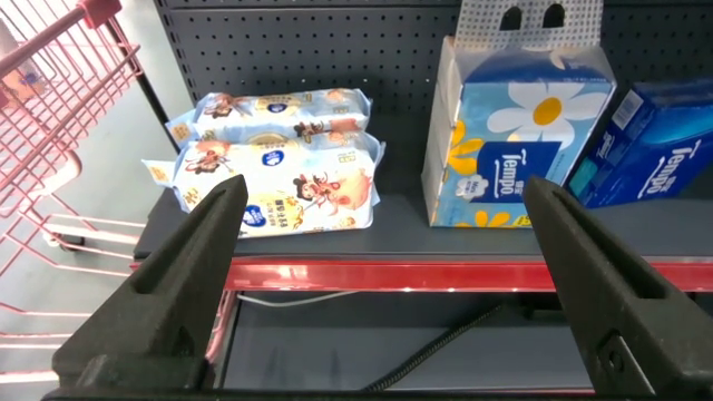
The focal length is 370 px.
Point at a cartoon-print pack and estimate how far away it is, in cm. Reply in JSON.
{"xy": [308, 177], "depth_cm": 38.2}
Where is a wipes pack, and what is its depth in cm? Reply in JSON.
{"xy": [526, 81], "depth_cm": 31.6}
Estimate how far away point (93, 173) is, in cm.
119.5
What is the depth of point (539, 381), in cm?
72.2
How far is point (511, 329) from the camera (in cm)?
78.7
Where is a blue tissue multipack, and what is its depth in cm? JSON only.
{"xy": [652, 152], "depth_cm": 41.7}
